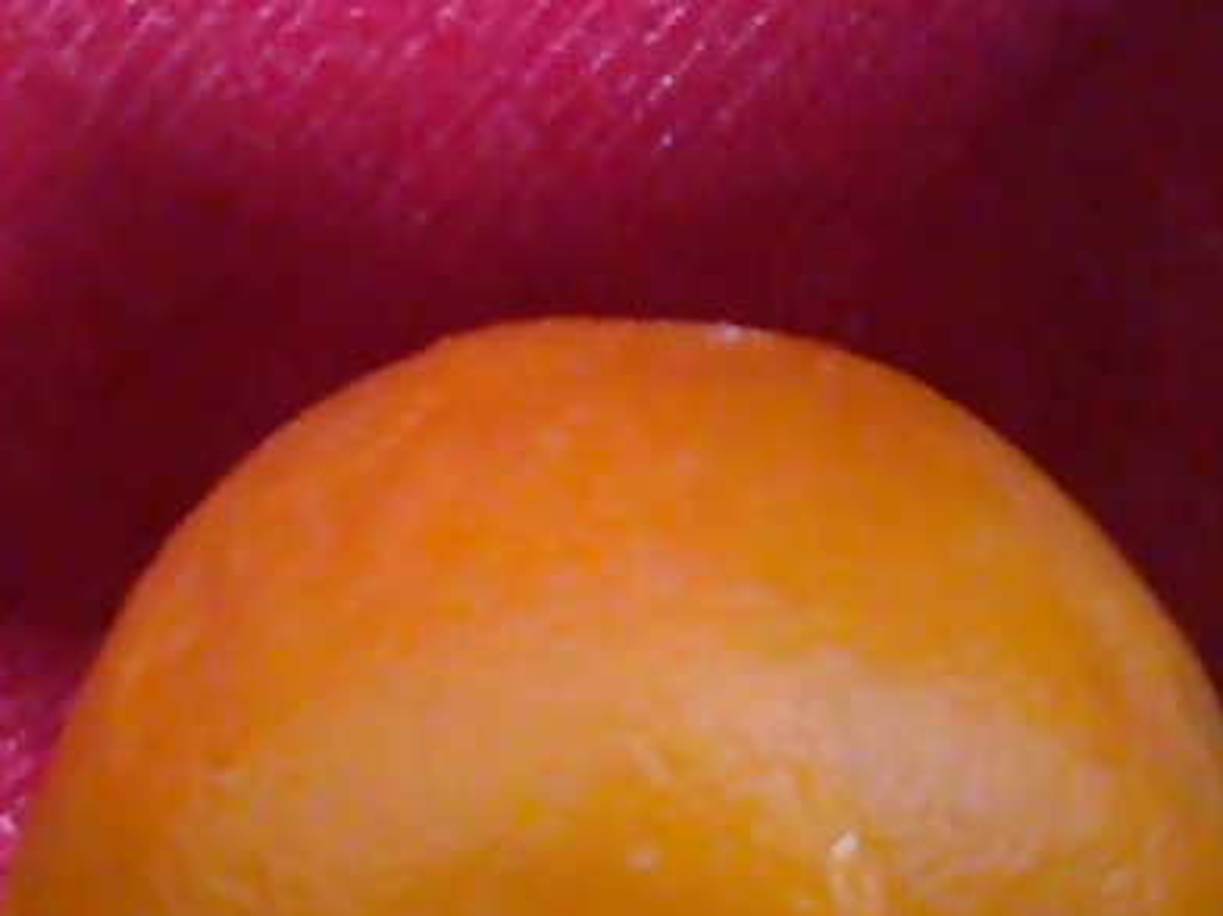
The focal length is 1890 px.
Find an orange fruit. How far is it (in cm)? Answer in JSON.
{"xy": [645, 670], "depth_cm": 9.1}
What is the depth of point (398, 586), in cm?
9.6
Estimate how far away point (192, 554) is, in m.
0.108
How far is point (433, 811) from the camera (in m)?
0.090
